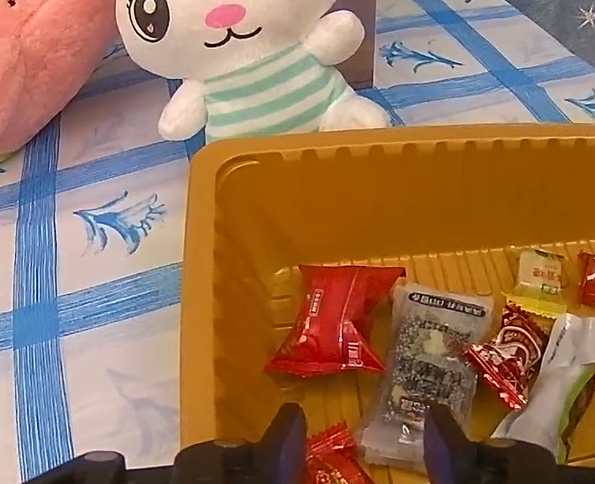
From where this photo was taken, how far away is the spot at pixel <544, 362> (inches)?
9.7
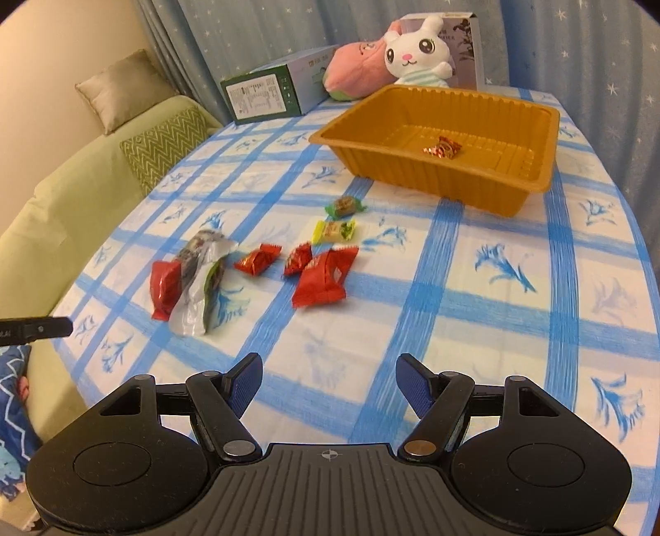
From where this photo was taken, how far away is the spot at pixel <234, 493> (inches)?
1.7
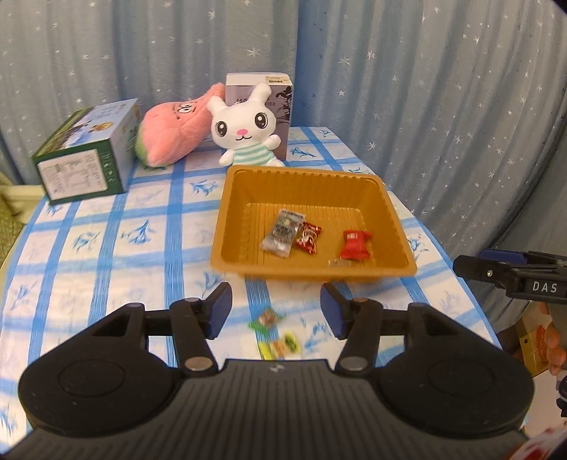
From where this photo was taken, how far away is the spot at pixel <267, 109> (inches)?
18.1
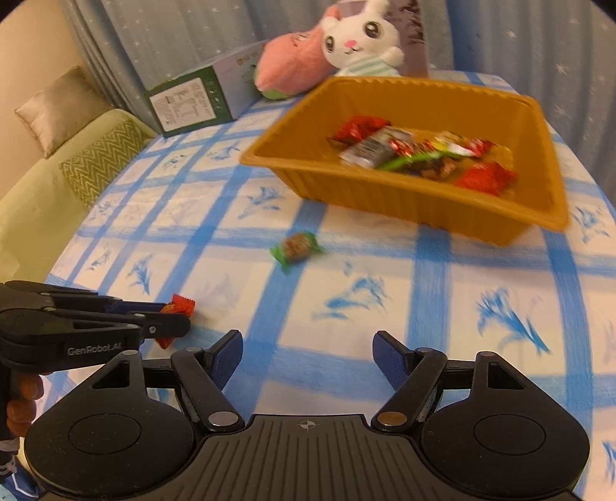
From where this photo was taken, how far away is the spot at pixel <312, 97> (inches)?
11.8
